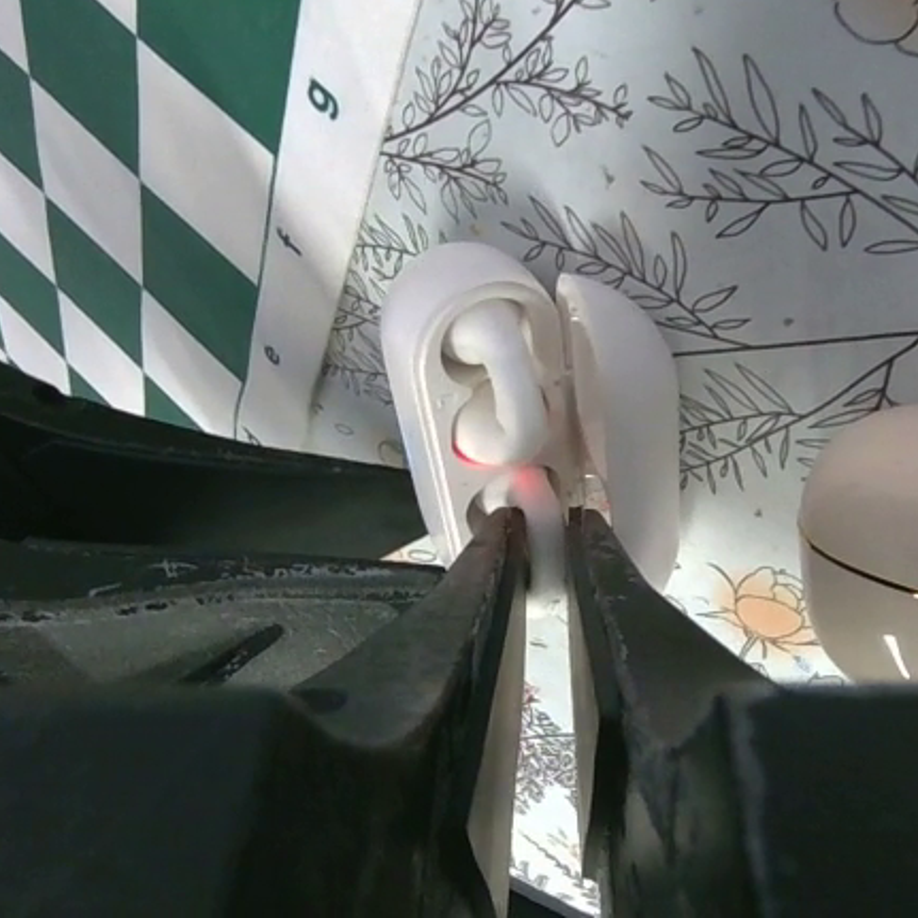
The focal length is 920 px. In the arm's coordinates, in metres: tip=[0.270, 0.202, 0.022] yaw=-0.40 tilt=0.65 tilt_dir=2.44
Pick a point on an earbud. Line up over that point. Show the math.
Earbud: pixel (501, 422)
Spot straight below the gripper: (612, 465)
Gap right in the image ≈ -0.008 m
Gap up in the image ≈ 0.019 m
Image right, in the arm's axes = (cos(yaw), sin(yaw)) = (cos(-0.40), sin(-0.40)) = (0.921, -0.389)
Image up, in the arm's axes = (-sin(yaw), cos(yaw)) = (0.389, 0.921)
Move = gap right · image right + gap up · image up = -0.008 · (0.921, -0.389) + 0.019 · (0.389, 0.921) = (0.000, 0.021) m
Goal = tip + move = (0.270, 0.202) + (0.000, 0.021) = (0.270, 0.223) m
Length of the move = √(0.000² + 0.021²) = 0.021 m
Lined up before the move (within 0.02 m)? 0.021 ≥ 0.02, so no
